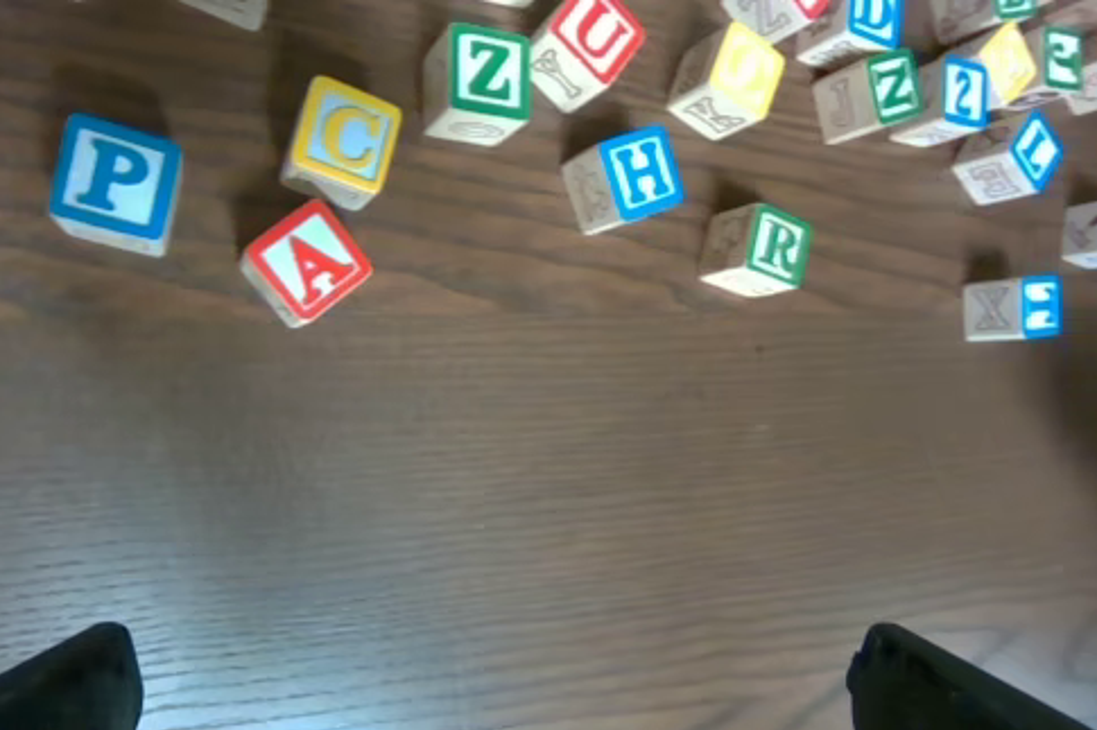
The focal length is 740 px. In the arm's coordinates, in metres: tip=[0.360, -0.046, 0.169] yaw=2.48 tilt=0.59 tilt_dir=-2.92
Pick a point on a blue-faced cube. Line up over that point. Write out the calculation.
Blue-faced cube: pixel (118, 168)
Spot straight below the gripper: (287, 499)
Offset right in the image ≈ -0.052 m
Offset up in the image ≈ 0.100 m
Image right, in the arm's axes = (cos(yaw), sin(yaw)) = (cos(2.48), sin(2.48)) = (-0.789, 0.614)
Image up, in the arm's axes = (-sin(yaw), cos(yaw)) = (-0.614, -0.789)
Move = offset right × image right + offset up × image up = -0.052 × (-0.789, 0.614) + 0.100 × (-0.614, -0.789) = (-0.020, -0.111) m
New position = tip + move = (0.360, -0.046) + (-0.020, -0.111) = (0.340, -0.157) m
Length of the move = √((-0.020)² + (-0.111)²) = 0.113 m
Lined up already (within 0.02 m)? 0.113 ≥ 0.02, so no
